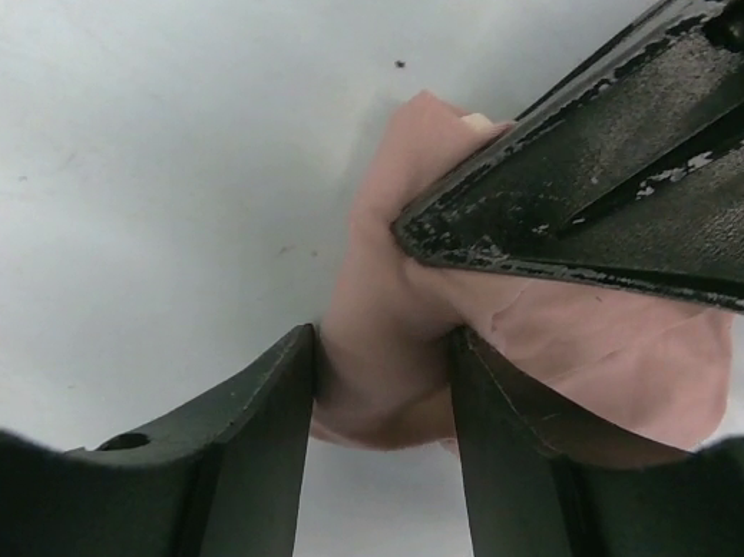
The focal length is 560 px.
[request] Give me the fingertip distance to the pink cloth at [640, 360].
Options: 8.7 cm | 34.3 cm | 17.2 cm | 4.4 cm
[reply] 8.7 cm
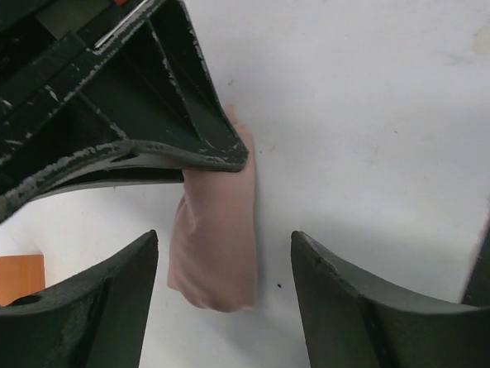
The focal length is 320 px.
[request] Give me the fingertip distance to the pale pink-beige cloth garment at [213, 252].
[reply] 0.9 cm
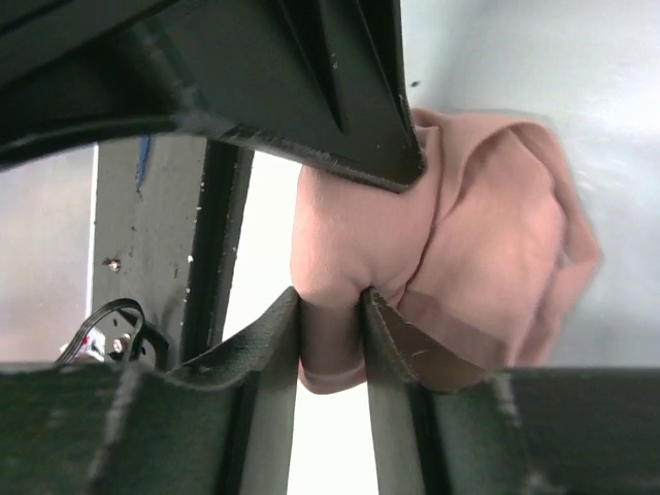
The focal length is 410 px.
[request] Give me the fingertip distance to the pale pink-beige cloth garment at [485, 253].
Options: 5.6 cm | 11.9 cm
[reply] 5.6 cm
